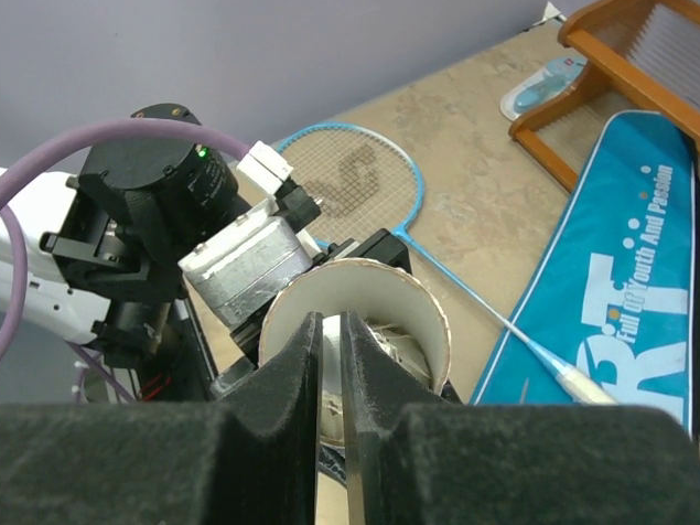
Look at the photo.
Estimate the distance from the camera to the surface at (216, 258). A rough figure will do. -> ~18 centimeters.
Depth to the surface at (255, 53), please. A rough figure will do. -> ~65 centimeters.
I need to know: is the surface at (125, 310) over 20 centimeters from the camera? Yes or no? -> Yes.
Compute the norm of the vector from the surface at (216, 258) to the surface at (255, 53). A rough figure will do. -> ~56 centimeters.
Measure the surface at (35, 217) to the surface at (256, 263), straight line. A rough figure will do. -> ~20 centimeters.
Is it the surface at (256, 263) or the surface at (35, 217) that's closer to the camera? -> The surface at (256, 263).
